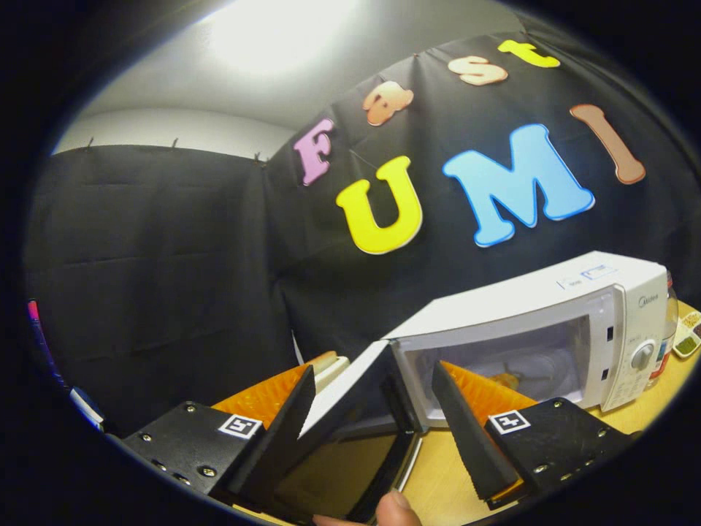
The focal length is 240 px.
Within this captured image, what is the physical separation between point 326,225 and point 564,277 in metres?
0.769

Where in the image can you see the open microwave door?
(356, 391)

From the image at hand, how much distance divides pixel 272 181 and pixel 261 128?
1280mm

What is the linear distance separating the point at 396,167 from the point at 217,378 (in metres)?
1.028

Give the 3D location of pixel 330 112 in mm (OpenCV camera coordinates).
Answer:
(-117, -819, 916)

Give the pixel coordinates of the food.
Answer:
(507, 380)

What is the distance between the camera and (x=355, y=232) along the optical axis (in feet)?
2.584

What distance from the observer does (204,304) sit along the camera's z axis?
761mm

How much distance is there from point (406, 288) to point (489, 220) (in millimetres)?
319

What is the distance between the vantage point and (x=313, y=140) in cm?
97.0

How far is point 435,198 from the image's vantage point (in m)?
0.605

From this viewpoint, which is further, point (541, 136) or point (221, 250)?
point (221, 250)

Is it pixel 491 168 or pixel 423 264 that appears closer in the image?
pixel 491 168

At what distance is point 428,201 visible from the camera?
2.029ft

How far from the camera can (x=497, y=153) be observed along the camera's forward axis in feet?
1.532

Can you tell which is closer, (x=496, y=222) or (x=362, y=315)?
(x=496, y=222)

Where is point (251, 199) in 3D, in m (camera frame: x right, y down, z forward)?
(-0.495, -0.359, 1.081)

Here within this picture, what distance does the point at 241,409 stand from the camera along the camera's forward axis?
0.083m

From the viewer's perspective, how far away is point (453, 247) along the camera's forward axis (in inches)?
22.79
